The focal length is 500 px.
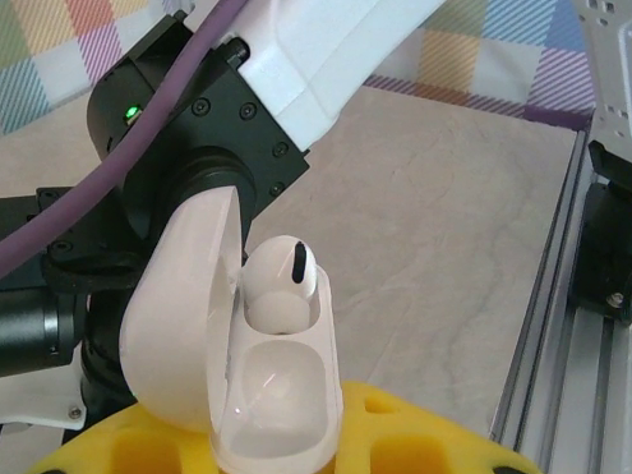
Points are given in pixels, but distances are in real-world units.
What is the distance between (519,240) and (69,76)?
2.309 feet

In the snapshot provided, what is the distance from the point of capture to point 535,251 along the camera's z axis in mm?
517

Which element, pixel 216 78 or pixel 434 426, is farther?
pixel 216 78

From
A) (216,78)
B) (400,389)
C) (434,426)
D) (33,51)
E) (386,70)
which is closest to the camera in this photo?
(434,426)

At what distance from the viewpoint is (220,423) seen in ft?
0.231

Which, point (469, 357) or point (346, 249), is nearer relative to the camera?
point (469, 357)

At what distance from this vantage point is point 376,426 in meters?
0.072

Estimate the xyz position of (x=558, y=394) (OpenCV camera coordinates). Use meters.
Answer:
(0.183, 0.119, 0.398)

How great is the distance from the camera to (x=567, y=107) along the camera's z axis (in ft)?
2.515

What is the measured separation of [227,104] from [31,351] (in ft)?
0.396

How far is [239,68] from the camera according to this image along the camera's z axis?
0.162 metres

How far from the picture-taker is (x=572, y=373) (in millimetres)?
412

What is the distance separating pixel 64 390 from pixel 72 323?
88 mm

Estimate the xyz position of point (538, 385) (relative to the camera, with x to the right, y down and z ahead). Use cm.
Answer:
(17.0, 11.4, 40.2)

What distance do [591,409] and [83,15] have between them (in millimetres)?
840

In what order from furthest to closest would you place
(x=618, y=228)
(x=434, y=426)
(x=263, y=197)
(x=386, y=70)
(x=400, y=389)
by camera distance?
(x=386, y=70) → (x=618, y=228) → (x=400, y=389) → (x=263, y=197) → (x=434, y=426)

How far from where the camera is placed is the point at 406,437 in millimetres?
70

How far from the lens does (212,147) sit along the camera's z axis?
0.167 meters

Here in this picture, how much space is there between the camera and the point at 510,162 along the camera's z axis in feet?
2.095

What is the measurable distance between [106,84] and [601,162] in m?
0.419

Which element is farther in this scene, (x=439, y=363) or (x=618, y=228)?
(x=618, y=228)

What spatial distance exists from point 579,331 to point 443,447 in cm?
43.3

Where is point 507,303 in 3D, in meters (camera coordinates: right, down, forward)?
(0.170, 0.059, 0.464)
